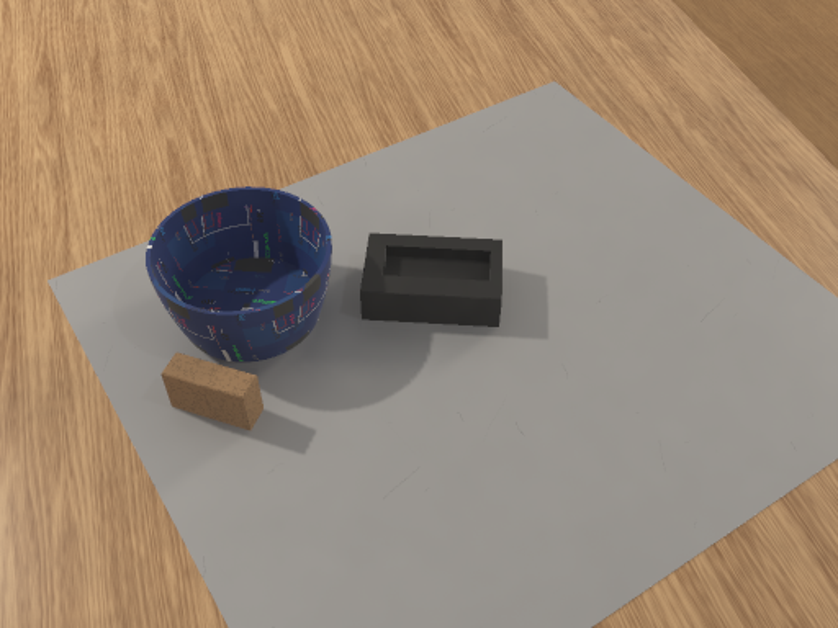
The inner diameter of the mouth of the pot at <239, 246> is 11 cm.
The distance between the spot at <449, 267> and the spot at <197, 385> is 19 cm.
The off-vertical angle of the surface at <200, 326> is 9°.
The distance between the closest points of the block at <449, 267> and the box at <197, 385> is 9 cm.
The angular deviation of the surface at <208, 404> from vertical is 0°.
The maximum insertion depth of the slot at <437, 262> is 1 cm.
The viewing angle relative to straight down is 42°.
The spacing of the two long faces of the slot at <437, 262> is 3 cm.
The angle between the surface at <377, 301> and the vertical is 1°.
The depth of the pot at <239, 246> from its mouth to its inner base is 5 cm.
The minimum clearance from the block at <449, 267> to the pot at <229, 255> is 2 cm.
